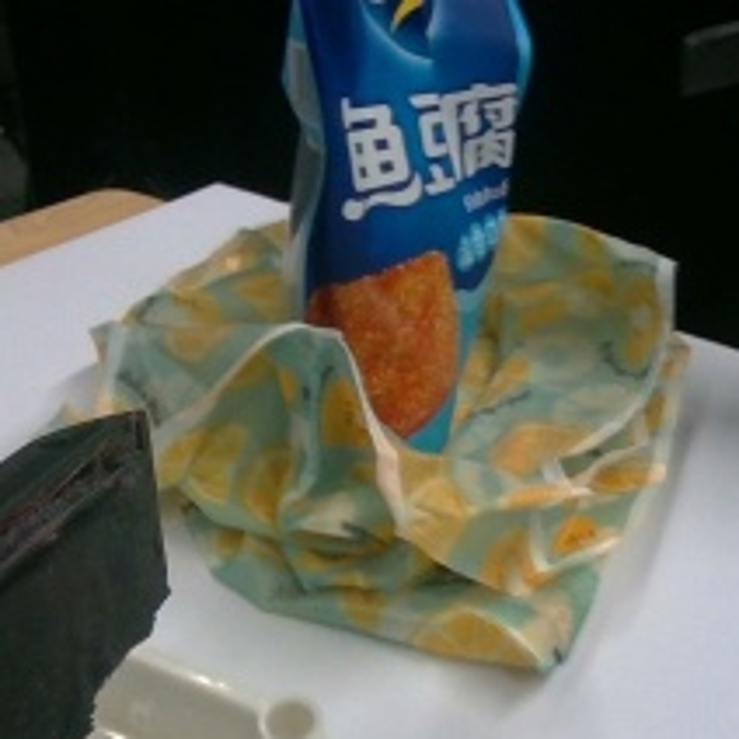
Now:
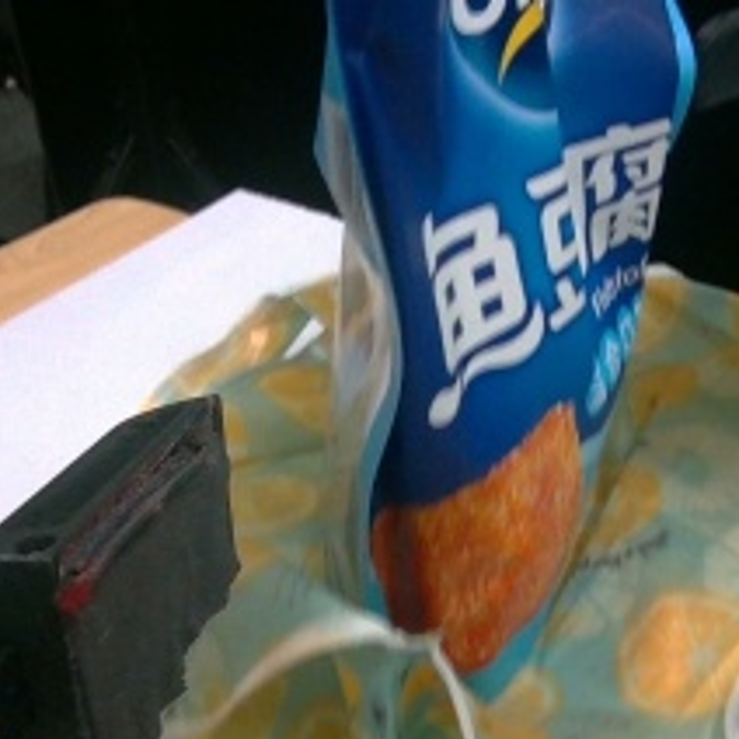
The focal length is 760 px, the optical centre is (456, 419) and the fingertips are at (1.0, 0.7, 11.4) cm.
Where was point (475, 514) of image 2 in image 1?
[375, 300]
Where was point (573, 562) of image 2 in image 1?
[462, 416]
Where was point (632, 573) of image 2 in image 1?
[502, 415]
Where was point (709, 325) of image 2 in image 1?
[564, 251]
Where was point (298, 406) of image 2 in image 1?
[263, 303]
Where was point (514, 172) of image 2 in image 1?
[401, 88]
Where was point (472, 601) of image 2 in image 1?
[377, 382]
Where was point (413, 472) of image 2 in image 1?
[334, 251]
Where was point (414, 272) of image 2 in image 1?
[337, 127]
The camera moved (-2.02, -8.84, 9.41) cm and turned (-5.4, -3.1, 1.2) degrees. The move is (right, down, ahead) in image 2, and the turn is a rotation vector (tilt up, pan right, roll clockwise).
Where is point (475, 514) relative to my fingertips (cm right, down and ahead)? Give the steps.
Same point in image 1: (375, 300)
Lens distortion: small
With the camera's turn undone = (375, 300) rotated by (5.4, 3.1, -1.2) degrees = (412, 227)
Shift in y = 227 − 514 = -287 px
Pixels from centre = 227 − 419 = -192 px
Depth = (focal length × move down − pixels from centre × move ahead) ÷ shift = (760 × (-8.84) − (-192) × 9.41) ÷ (-287) = (-6718.4 − (-1806.72)) ÷ (-287) = -4911.68 ÷ (-287) = 17.1 cm
Right of the camera = (x − centre x) × depth ÷ focal length = (475 − 456) × 17.1 ÷ 760 = 0.4 cm
Down from the camera = (y − centre y) × depth ÷ focal length = (514 − 419) × 17.1 ÷ 760 = 2.1 cm
From the fingertips = (right, down, depth) − fingertips = (0.4, 2.1, 17.1) − (1.0, 0.7, 11.4) = (-0.6, 1.4, 5.7) cm
Between the fingers? no
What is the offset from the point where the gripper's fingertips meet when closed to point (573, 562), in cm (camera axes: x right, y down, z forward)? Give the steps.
Same point in image 1: (462, 416)
Lens distortion: small
With the camera's turn undone = (462, 416) rotated by (5.4, 3.1, -1.2) degrees = (503, 343)
Shift in y = 343 − 562 = -219 px
Pixels from centre = 343 − 419 = -76 px
Depth = (focal length × move down − pixels from centre × move ahead) ÷ shift = (760 × (-8.84) − (-76) × 9.41) ÷ (-219) = (-6718.4 − (-715.16)) ÷ (-219) = -6003.24 ÷ (-219) = 27.4 cm
Right of the camera = (x − centre x) × depth ÷ focal length = (573 − 456) × 27.4 ÷ 760 = 4.2 cm
Down from the camera = (y − centre y) × depth ÷ focal length = (562 − 419) × 27.4 ÷ 760 = 5.2 cm
From the fingertips = (right, down, depth) − fingertips = (4.2, 5.2, 27.4) − (1.0, 0.7, 11.4) = (3.2, 4.5, 16.0) cm
Between the fingers? no
